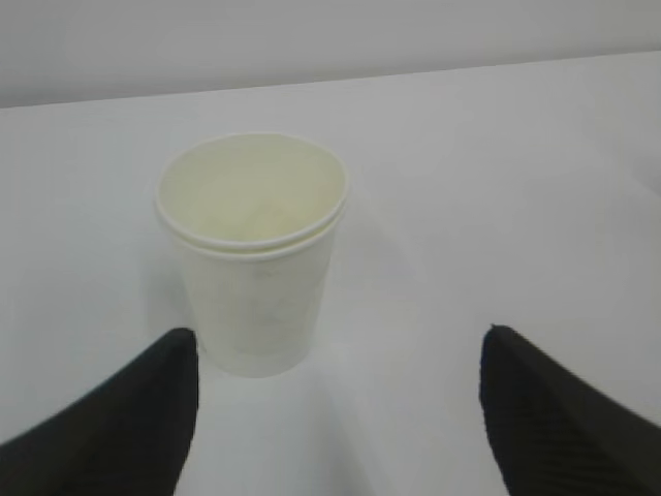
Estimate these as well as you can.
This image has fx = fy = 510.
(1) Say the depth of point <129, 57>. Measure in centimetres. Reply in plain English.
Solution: About 40.8 centimeters.
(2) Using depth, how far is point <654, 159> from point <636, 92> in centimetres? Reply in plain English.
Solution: 14.1 centimeters or so.
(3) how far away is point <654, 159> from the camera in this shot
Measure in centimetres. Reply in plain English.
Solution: Somewhere near 39.6 centimeters.
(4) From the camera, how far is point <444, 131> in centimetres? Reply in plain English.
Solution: 40.5 centimeters.
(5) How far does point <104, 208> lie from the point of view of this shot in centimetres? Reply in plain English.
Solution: 29.6 centimeters, roughly.
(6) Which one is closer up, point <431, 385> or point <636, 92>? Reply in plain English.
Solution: Point <431, 385> is the nearer one.
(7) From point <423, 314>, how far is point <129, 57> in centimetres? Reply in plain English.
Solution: Approximately 31.6 centimeters.
